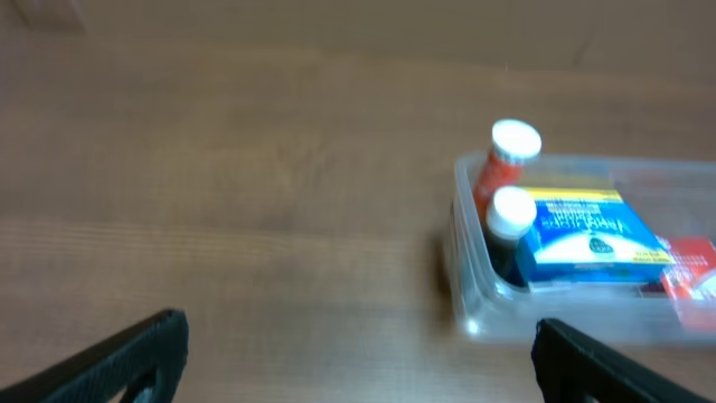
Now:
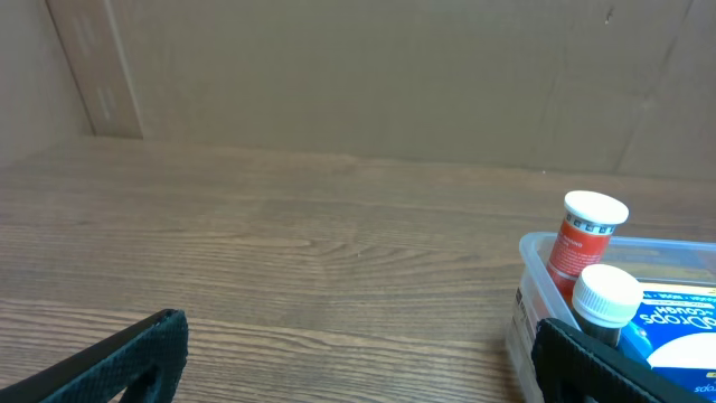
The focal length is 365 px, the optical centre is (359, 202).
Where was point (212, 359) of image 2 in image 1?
[201, 266]
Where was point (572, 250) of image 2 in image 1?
[494, 175]
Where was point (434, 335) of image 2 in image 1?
[385, 235]
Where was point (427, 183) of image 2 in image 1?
[391, 82]
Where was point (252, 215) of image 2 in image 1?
[218, 125]
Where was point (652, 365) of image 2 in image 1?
[538, 262]
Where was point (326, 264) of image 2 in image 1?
[292, 174]
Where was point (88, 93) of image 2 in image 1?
out of view
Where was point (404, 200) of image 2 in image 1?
[367, 103]
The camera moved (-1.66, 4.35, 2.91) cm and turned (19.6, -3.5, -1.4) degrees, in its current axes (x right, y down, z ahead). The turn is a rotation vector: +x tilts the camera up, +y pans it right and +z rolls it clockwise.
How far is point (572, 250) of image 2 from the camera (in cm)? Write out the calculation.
Match in image 1: (494, 175)
Lens distortion: small
Corrected for the turn = (494, 175) rotated by (-19.6, 3.5, 1.4) degrees = (525, 307)
Disparity in y = 307 - 250 = 57 px
Pixels from centre = 307 - 202 = 105 px
Depth = (focal length * move down - pixels from centre * move ahead) / disparity = (365 * 4.35 - 105 * 2.91) / 57 = (1587.75 - 305.55) / 57 = 1282.2 / 57 = 22.5 cm
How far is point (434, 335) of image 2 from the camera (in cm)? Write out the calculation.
Match in image 1: (385, 235)
Lens distortion: small
Corrected for the turn = (385, 235) rotated by (-19.6, 3.5, 1.4) degrees = (409, 372)
Disparity in y = 372 - 335 = 37 px
Pixels from centre = 372 - 202 = 170 px
Depth = (focal length * move down - pixels from centre * move ahead) / disparity = (365 * 4.35 - 170 * 2.91) / 37 = (1587.75 - 494.7) / 37 = 1093.05 / 37 = 29.5 cm
